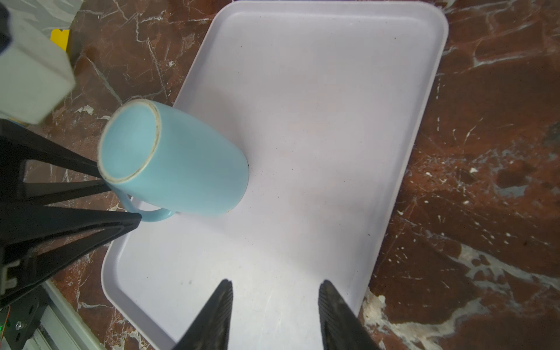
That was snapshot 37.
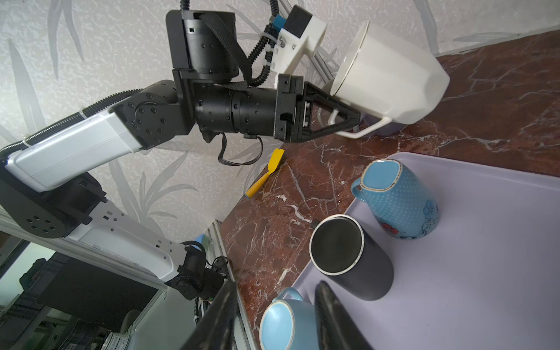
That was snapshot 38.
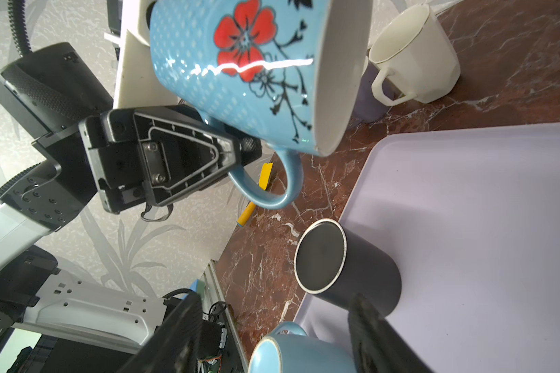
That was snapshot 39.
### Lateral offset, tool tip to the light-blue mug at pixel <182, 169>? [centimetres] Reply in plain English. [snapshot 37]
It's 6.3 cm left.

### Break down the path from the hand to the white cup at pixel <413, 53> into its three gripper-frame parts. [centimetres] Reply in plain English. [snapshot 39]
Should be 18.5 cm right, 8.0 cm up and 26.0 cm forward.

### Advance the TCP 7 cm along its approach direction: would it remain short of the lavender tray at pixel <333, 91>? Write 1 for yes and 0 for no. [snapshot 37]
1

